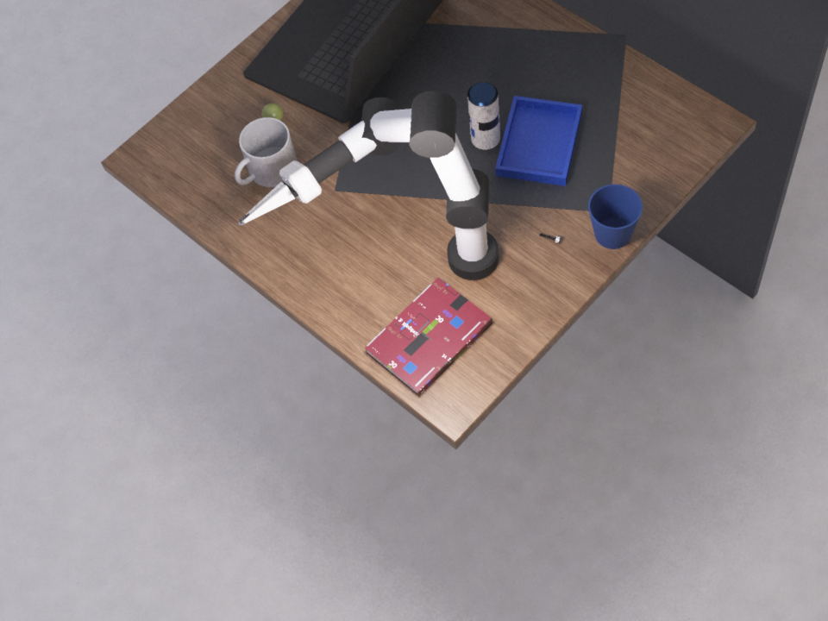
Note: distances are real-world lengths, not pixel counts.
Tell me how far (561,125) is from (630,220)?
0.247m

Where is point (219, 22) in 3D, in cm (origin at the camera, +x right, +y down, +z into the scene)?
(-56.2, -83.2, 372.1)

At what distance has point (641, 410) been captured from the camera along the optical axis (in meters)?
3.008

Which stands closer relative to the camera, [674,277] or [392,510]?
[392,510]

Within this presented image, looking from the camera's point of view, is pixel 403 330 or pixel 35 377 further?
pixel 35 377

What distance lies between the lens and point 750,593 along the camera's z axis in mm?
2776

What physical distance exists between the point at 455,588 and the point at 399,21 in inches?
49.41

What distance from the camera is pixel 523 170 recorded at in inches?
89.54

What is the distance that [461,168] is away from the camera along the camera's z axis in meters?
1.957

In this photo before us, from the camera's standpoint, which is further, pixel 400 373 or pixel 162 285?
pixel 162 285

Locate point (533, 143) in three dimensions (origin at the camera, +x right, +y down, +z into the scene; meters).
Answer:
(0.216, -0.302, 2.325)

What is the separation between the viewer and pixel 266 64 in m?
2.463

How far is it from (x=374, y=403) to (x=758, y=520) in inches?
36.24

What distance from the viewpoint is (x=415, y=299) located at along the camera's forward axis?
7.122ft

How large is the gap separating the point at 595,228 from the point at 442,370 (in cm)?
35.6

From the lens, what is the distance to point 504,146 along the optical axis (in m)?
2.304

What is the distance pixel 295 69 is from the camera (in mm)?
2450
